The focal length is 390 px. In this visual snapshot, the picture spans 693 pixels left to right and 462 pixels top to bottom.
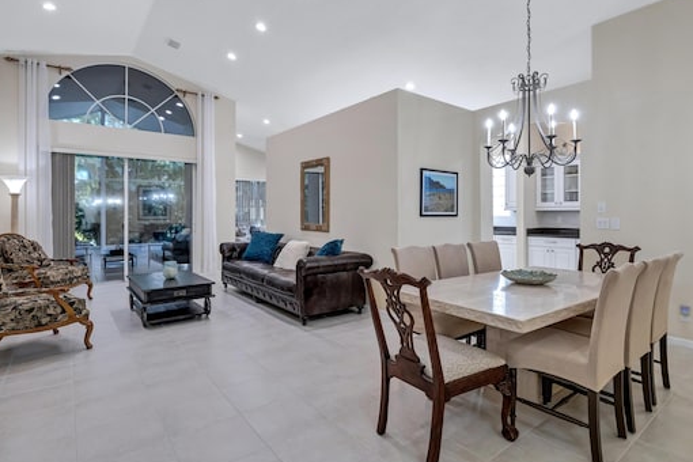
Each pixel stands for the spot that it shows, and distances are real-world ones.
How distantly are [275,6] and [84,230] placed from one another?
5176 millimetres

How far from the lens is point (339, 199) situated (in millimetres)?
5378

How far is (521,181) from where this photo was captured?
18.4ft

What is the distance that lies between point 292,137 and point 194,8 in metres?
2.18

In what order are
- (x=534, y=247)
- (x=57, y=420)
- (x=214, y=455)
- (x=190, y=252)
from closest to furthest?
(x=214, y=455), (x=57, y=420), (x=534, y=247), (x=190, y=252)

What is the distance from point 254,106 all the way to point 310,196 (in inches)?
118

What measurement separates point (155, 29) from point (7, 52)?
7.91ft

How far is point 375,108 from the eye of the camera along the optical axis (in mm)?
4717

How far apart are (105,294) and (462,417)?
576cm

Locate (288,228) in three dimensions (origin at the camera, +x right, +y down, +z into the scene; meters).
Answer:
(-0.96, -0.04, 6.52)

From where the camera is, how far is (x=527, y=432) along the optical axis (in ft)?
6.88

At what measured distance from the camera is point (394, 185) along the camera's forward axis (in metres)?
4.50

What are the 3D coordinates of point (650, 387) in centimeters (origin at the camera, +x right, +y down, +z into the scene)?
(182, 94, 227)

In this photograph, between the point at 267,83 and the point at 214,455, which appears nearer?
the point at 214,455

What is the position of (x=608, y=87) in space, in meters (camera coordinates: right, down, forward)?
(2.58, -1.42, 3.72)

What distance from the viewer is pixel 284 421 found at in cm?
227

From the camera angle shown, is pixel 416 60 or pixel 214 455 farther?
pixel 416 60

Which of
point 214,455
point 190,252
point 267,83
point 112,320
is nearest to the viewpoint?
point 214,455

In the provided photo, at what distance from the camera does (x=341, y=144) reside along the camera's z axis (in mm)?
5301

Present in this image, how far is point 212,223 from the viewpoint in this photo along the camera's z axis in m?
7.88

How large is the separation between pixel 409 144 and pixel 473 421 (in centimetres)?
317

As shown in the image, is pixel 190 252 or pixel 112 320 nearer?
pixel 112 320

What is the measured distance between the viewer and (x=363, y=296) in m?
4.58
